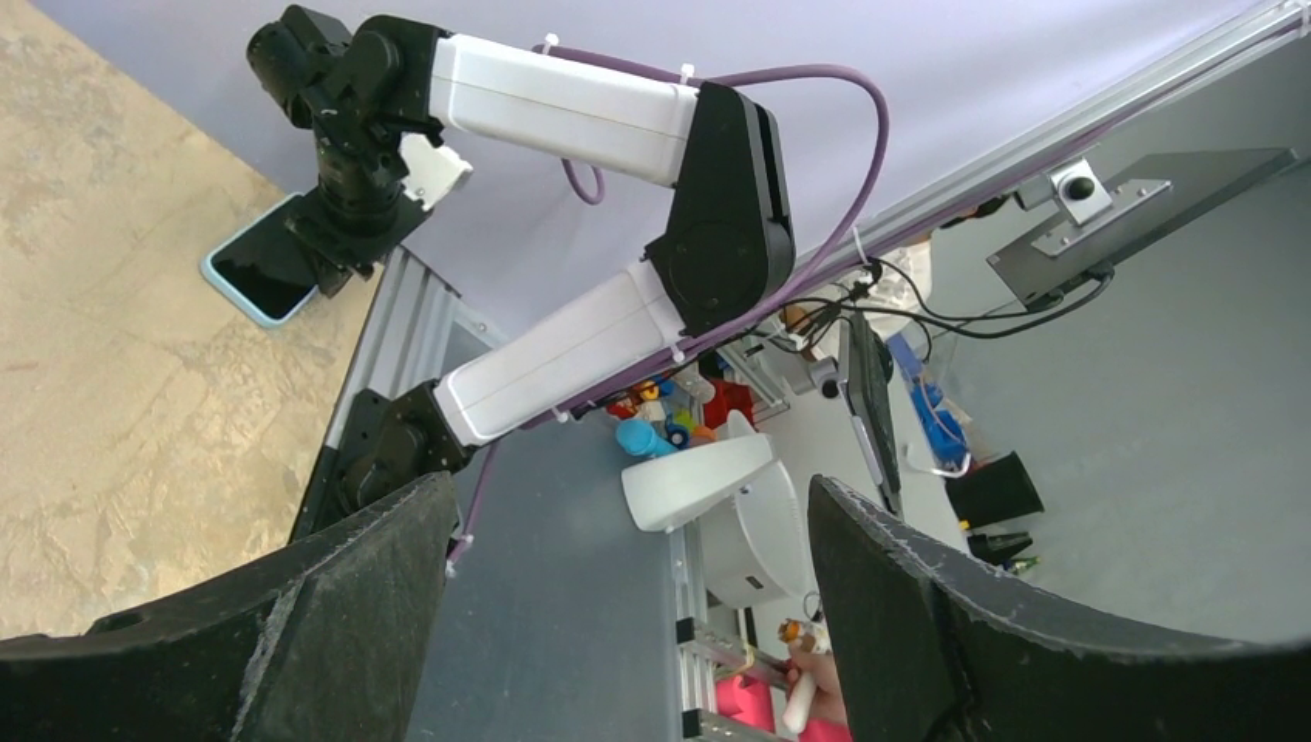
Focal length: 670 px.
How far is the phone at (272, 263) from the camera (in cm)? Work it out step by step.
True size ≈ 7.7 cm
Endpoints: (246, 228), (302, 305)
Size in the image = √((302 - 246)² + (305 - 228)²) = 95 px
Distance from the camera = focal length · true size / size in the image = 670 · 7.7 / 95 = 54.3 cm
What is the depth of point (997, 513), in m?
2.447
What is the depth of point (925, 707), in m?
0.083
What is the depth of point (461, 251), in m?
0.744
